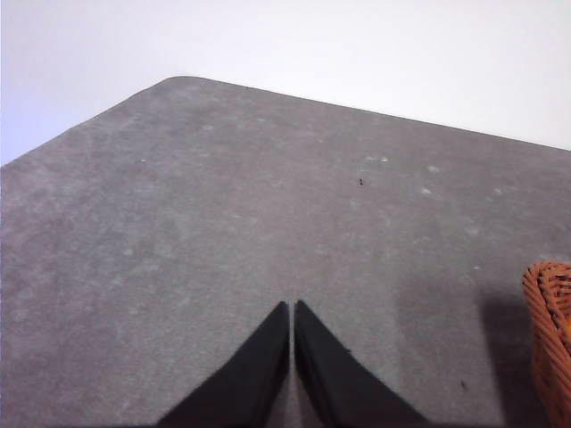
the point at (453,18) distance to camera (centimeters): 63.8
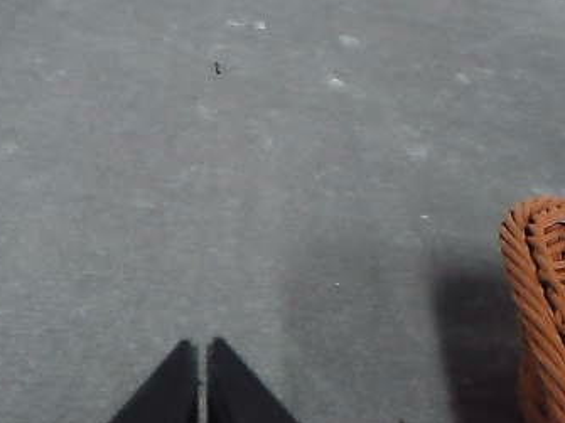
the point at (366,226) distance to camera (centimeters): 38.2
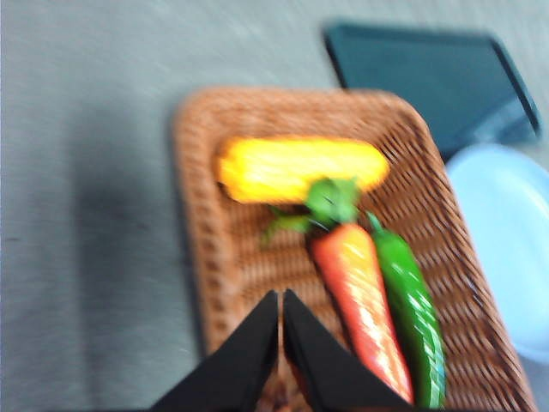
the point at (485,21) distance to camera (centimeters): 53.4
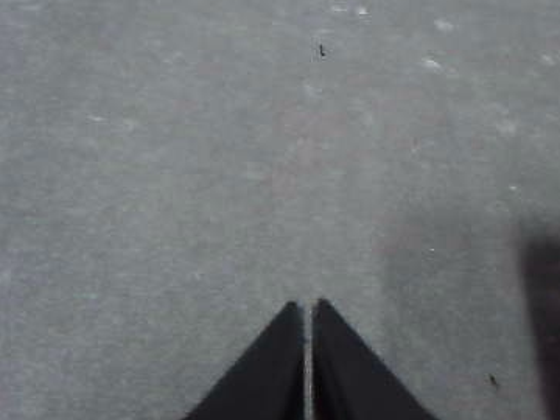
the point at (142,192) distance to camera (centimeters): 33.5
